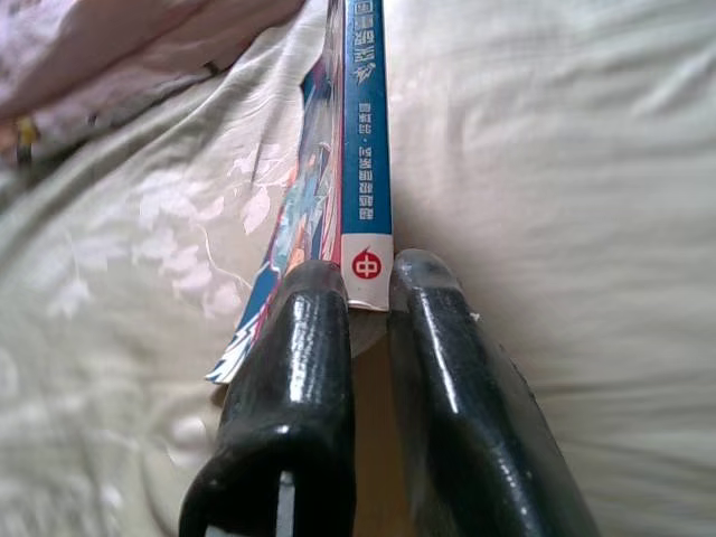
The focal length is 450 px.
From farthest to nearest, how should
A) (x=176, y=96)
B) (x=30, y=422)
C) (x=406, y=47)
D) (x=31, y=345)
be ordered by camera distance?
(x=176, y=96) → (x=406, y=47) → (x=31, y=345) → (x=30, y=422)

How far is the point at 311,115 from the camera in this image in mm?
273

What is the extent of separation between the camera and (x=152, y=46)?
421 mm

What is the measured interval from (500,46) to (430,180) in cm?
15.0

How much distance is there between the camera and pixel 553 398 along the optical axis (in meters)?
0.169

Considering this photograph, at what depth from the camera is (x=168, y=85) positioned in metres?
0.416

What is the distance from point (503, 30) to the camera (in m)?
0.345

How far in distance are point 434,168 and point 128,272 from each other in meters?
0.201

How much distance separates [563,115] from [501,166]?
0.056 metres

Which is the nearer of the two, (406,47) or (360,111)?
(360,111)

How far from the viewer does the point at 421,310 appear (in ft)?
0.245

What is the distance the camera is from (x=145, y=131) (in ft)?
1.251

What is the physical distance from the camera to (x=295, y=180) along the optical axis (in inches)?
11.09

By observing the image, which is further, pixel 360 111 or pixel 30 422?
pixel 30 422

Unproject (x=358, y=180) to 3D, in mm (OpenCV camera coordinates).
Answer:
(1, -24, 126)

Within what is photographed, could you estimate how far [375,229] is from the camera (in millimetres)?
118

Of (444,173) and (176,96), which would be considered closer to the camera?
(444,173)

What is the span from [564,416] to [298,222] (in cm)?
15.6

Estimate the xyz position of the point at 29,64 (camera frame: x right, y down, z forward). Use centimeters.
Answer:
(-28.2, -17.6, 39.0)

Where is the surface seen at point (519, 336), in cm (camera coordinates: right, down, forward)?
(7.0, 3.0, 18.8)

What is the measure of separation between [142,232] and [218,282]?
9.0cm

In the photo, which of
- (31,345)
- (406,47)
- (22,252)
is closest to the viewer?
(31,345)

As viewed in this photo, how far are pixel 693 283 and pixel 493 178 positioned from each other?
0.107m
